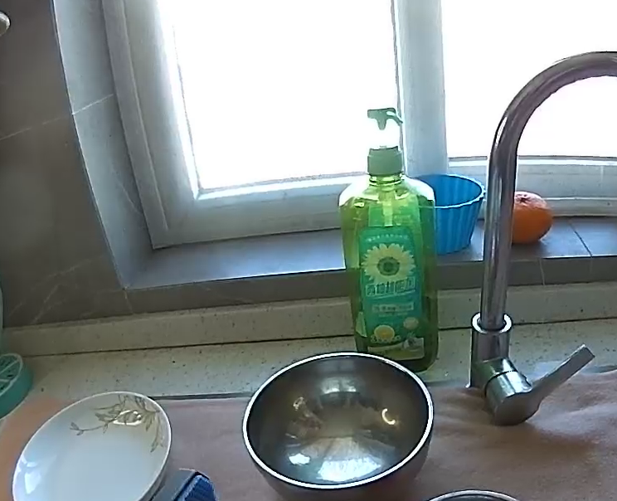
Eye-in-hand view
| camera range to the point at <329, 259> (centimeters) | 63.1 |
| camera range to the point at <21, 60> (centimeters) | 52.0 |
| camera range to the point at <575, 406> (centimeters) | 40.5 |
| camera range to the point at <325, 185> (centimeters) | 68.3 |
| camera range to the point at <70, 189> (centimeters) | 59.3 |
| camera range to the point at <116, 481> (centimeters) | 42.6 |
